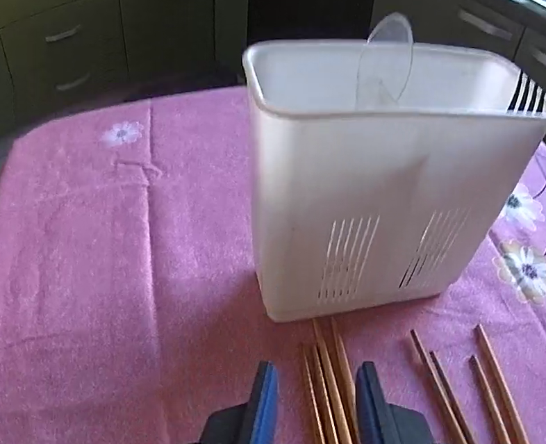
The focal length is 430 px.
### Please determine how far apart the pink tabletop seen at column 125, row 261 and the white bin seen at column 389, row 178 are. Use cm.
It comes to 20.1 cm.

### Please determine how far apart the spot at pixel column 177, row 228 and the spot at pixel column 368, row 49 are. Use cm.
It comes to 19.3 cm.

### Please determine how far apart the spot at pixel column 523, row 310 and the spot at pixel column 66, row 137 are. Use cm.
It comes to 44.7 cm.

